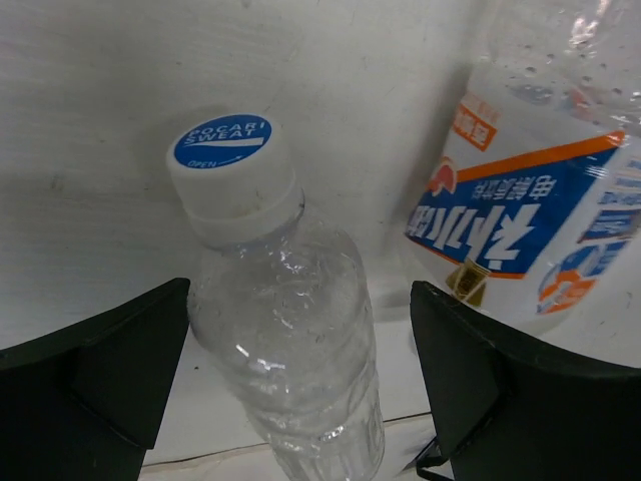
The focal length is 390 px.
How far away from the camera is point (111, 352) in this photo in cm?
9.2

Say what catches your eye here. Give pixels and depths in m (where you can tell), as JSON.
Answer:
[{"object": "labelled bottle", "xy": [531, 230], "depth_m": 0.122}, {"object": "plain Pocari Sweat bottle", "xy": [285, 351]}]

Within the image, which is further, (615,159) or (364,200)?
(364,200)

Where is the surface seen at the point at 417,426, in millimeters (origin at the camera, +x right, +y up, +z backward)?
(93, -161, -347)

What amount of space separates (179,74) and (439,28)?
0.09m

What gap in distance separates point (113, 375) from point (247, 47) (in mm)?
97

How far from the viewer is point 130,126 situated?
0.389 feet

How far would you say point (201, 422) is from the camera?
0.23m

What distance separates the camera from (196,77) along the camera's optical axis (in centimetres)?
11.6

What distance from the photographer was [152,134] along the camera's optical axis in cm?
12.2

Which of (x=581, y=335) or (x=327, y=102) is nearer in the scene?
(x=327, y=102)

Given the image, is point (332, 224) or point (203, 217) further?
point (332, 224)

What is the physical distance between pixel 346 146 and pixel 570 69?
0.10 metres

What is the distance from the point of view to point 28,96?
105 millimetres

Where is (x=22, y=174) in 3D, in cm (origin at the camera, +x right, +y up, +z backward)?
(-8.7, 2.1, -11.7)

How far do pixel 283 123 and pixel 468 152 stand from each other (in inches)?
2.49

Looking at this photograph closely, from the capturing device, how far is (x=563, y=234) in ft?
0.39

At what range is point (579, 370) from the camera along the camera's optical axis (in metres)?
0.06
